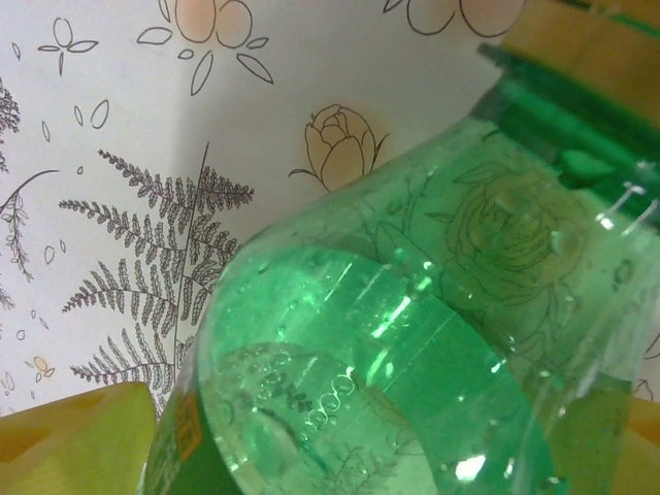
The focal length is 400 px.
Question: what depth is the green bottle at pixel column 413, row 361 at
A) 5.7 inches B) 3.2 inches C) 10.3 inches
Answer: B) 3.2 inches

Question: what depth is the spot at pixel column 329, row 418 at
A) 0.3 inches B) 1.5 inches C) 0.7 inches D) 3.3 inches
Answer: D) 3.3 inches

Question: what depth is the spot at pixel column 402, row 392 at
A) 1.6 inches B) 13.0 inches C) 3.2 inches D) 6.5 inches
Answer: C) 3.2 inches

